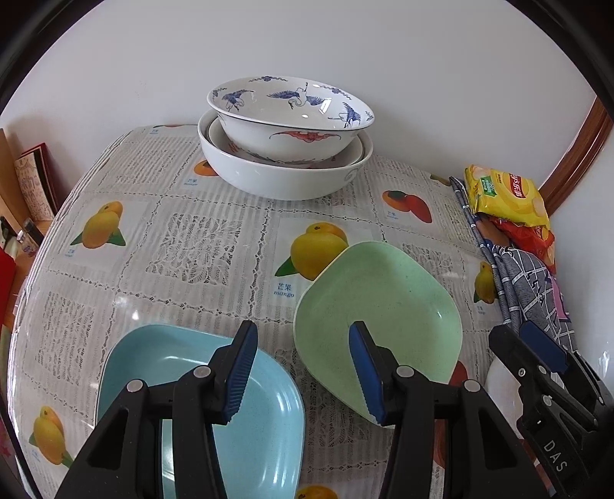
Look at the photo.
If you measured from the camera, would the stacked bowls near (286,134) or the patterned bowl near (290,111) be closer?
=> The stacked bowls.
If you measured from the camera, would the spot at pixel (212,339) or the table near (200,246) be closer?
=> The spot at pixel (212,339).
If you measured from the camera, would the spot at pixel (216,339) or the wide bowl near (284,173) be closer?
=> The spot at pixel (216,339).
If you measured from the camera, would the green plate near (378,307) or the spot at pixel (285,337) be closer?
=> The spot at pixel (285,337).
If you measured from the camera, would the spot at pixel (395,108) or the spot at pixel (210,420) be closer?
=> The spot at pixel (210,420).
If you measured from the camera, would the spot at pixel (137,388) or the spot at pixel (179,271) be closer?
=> The spot at pixel (137,388).
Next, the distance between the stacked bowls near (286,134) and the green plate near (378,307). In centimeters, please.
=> 17 cm.
